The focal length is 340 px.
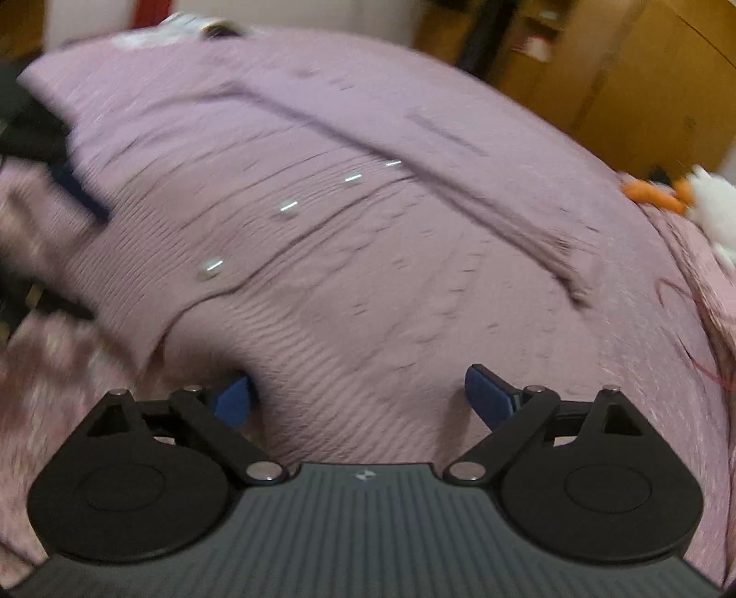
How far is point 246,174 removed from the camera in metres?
0.233

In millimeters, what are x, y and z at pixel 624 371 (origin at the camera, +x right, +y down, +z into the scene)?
(221, 71, 228)

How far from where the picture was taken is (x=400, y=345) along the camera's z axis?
0.178 meters

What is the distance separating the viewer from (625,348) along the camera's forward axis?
0.251 meters

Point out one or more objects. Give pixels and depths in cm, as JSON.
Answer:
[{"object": "cardigan", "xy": [368, 285], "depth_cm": 19.9}]

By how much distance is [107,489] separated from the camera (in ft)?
0.131

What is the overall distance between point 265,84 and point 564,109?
2.671m

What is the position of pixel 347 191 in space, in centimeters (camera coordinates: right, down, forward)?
(-1.5, -7.4, 25.7)

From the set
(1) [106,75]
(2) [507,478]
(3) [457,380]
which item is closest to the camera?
(2) [507,478]

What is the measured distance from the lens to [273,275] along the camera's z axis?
180 millimetres

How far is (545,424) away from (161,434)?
10.1cm

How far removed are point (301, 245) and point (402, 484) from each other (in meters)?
0.166

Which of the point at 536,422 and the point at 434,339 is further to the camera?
the point at 434,339

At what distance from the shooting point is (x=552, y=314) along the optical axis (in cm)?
23.9

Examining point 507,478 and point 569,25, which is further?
point 569,25

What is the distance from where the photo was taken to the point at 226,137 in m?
0.262

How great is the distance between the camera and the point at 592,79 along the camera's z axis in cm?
184.3

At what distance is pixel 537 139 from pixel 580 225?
1.658ft
